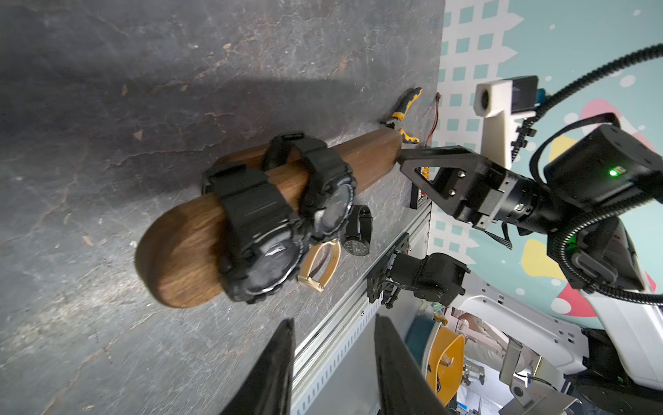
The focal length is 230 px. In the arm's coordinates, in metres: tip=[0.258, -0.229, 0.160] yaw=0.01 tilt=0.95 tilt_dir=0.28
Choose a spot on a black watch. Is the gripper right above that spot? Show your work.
Black watch: pixel (268, 244)
Going straight down, the gripper lands at: (265, 291)
Error right in the picture ~ -0.001 m
Error up in the picture ~ 0.027 m
Picture right, in the arm's axes = (cos(yaw), sin(yaw)) = (cos(0.01), sin(0.01)) = (1.000, 0.010)
Picture up, in the arm's axes = (-sin(yaw), cos(yaw)) = (-0.010, 1.000)
Move = error right * picture right + error up * picture up = -0.001 * (1.000, 0.010) + 0.027 * (-0.010, 1.000) = (-0.001, 0.027) m
New position = tip + move = (0.258, -0.229) + (-0.001, 0.027) = (0.257, -0.202) m
Length of the move = sqrt((-0.001)**2 + 0.027**2) = 0.027 m
Lined up (within 0.02 m)? 0.027 >= 0.02, so no
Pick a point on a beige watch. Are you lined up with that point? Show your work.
Beige watch: pixel (307, 278)
Going straight down, the gripper lands at: (265, 291)
Error right in the picture ~ 0.112 m
Error up in the picture ~ -0.078 m (as if seen from straight overhead; perspective puts the point's pixel above the landing spot)
Picture right, in the arm's axes = (cos(yaw), sin(yaw)) = (cos(0.01), sin(0.01)) = (1.000, 0.010)
Picture up, in the arm's axes = (-sin(yaw), cos(yaw)) = (-0.010, 1.000)
Move = error right * picture right + error up * picture up = 0.112 * (1.000, 0.010) + (-0.078) * (-0.010, 1.000) = (0.113, -0.077) m
New position = tip + move = (0.258, -0.229) + (0.113, -0.077) = (0.371, -0.306) m
Length of the move = sqrt(0.113**2 + (-0.077)**2) = 0.137 m
Lined up (within 0.02 m)? 0.137 >= 0.02, so no
